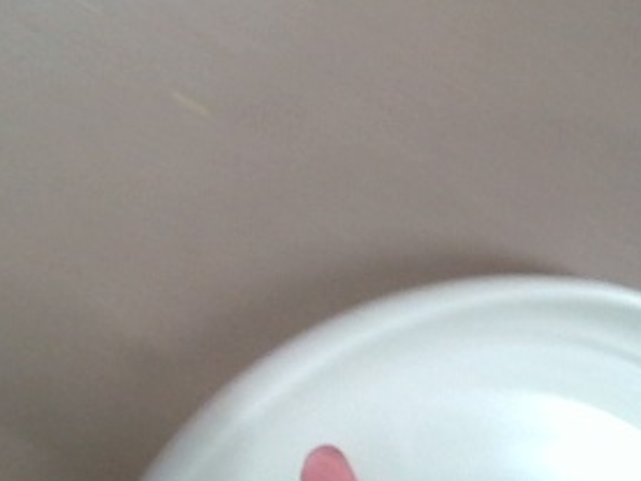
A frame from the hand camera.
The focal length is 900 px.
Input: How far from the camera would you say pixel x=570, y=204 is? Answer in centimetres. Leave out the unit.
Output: 22
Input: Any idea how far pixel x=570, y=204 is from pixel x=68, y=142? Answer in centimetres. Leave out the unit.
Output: 12
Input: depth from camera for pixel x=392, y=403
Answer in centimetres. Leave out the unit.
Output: 21
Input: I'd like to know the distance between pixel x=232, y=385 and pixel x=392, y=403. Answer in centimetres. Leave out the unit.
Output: 4
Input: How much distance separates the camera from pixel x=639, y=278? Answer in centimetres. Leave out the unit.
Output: 23
